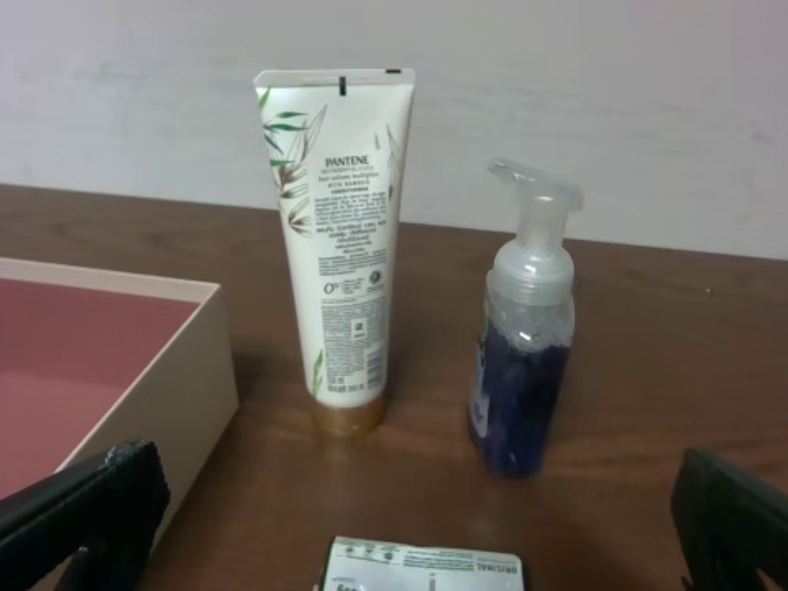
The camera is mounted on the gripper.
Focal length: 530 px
Should someone behind the camera, looking the same way, grab the box @ x=59, y=360 with their left or right hand to avoid reaching across their body?
Answer: left
Pushing the box @ x=59, y=360 from its right side in the image, would it travel toward the middle or the edge of the photo?
Answer: the edge
